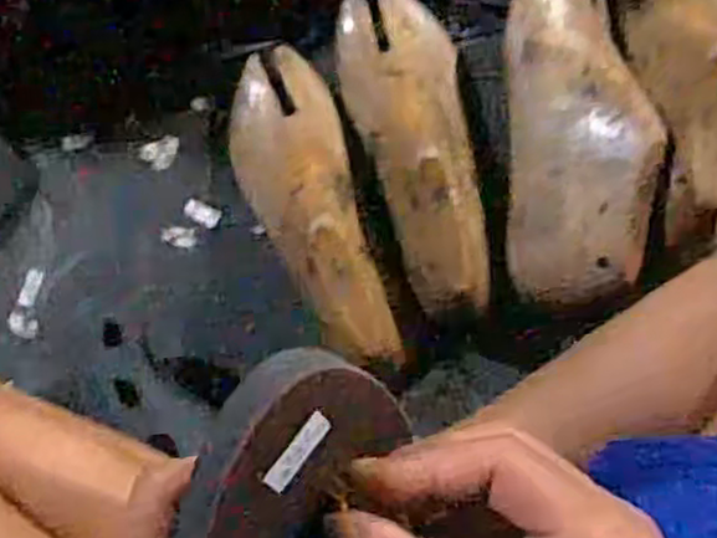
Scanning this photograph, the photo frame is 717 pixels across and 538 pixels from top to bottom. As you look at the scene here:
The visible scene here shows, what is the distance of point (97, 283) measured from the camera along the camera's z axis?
630 mm

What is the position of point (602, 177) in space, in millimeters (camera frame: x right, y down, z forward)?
(144, -54, 558)

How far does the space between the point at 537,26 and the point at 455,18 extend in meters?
0.073

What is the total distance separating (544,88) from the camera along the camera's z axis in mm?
575

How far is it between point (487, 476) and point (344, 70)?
405mm

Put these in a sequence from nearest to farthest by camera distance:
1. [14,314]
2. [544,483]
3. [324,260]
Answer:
[544,483] < [324,260] < [14,314]

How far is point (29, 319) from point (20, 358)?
0.027m

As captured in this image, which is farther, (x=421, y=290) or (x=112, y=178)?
(x=112, y=178)

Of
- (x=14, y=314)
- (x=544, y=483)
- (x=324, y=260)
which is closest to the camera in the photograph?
(x=544, y=483)

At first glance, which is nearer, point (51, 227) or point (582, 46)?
point (582, 46)

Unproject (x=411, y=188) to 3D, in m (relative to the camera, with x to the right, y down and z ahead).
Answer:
(0.031, -0.048, 0.554)

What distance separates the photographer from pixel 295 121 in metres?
0.610

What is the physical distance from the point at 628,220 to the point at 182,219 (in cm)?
29.0

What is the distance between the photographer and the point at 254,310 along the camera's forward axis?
624 mm

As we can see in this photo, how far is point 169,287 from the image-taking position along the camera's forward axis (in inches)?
24.79

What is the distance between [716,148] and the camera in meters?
0.543

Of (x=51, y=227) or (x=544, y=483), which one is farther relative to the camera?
(x=51, y=227)

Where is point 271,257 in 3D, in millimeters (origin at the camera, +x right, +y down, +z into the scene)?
(-58, -7, 625)

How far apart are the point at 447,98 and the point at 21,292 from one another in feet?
1.026

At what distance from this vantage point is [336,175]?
58.8 centimetres

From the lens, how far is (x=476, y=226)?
567 millimetres

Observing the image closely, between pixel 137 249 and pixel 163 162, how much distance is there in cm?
6.2

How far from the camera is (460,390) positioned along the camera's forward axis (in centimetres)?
55.5
